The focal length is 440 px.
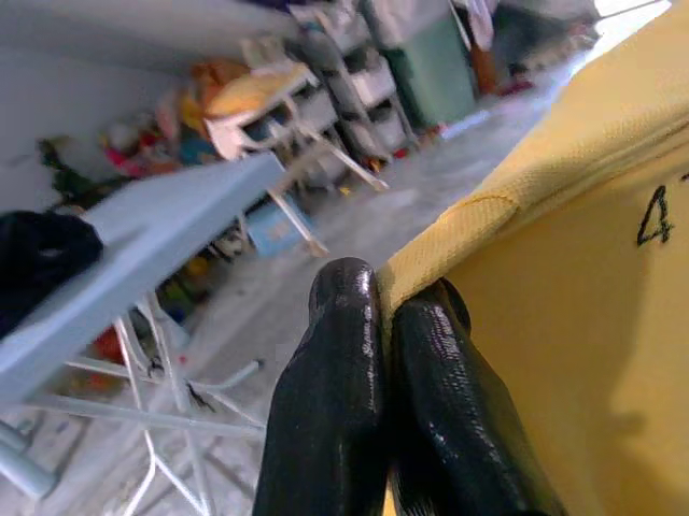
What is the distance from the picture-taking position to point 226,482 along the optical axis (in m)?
1.090

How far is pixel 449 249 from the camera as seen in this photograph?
0.077 meters

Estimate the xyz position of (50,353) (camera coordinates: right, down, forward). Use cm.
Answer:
(-36.3, 11.8, 52.8)

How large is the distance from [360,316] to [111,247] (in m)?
0.748

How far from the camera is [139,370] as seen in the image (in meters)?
1.046

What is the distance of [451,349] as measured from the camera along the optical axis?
65 millimetres

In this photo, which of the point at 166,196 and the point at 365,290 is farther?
the point at 166,196

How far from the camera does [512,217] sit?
8.1 cm

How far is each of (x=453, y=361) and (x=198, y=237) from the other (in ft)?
2.076

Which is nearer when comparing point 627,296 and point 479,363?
point 479,363

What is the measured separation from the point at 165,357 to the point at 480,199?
34.58 inches

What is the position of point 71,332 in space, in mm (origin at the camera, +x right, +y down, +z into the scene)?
(-345, 95, 542)

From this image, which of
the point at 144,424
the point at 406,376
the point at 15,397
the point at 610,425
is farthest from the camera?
the point at 144,424

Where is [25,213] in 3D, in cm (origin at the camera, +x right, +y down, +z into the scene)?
(-48.8, -6.5, 65.6)

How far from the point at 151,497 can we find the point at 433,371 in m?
1.374

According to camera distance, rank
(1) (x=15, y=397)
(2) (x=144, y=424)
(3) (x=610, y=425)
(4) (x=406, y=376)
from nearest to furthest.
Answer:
(4) (x=406, y=376) < (3) (x=610, y=425) < (1) (x=15, y=397) < (2) (x=144, y=424)

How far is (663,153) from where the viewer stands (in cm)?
11.0

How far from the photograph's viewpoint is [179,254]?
0.629 m

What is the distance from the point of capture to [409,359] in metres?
0.066

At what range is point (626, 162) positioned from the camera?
0.350 ft

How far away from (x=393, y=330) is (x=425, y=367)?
11mm

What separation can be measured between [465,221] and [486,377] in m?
0.028

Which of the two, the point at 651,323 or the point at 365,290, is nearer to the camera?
the point at 365,290
